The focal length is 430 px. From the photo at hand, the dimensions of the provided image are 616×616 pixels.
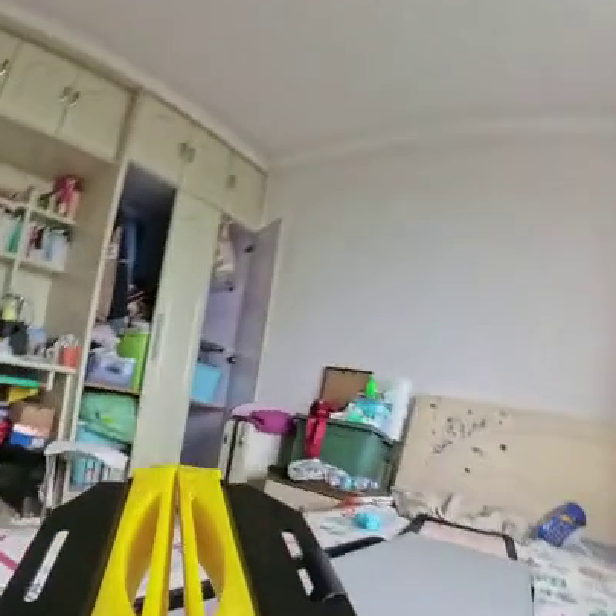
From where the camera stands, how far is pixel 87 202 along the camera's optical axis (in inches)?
135.74

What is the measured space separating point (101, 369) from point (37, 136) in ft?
6.440

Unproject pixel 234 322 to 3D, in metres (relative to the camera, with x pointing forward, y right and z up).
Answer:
(4.397, -0.737, -0.135)

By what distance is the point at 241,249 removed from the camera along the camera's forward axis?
15.042ft

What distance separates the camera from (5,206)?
2995 millimetres

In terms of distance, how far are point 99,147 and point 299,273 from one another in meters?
2.061

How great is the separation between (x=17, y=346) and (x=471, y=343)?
3.383 meters

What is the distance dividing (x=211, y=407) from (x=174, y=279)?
1.297 meters

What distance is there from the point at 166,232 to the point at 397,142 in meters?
2.300

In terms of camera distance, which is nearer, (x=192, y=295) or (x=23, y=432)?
(x=23, y=432)

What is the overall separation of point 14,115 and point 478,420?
3965 millimetres

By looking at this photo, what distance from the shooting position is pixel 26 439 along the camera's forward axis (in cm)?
250.9

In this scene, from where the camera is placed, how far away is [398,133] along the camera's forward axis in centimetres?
421.4

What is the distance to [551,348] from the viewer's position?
2.937 meters

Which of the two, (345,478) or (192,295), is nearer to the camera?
(345,478)

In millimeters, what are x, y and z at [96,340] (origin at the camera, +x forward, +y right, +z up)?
(3165, -1644, -184)

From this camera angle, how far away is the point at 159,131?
145.68 inches

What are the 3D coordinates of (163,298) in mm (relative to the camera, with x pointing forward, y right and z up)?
(3587, -1192, 121)

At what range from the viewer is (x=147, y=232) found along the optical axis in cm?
375.8

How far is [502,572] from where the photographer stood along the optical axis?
1.329 meters
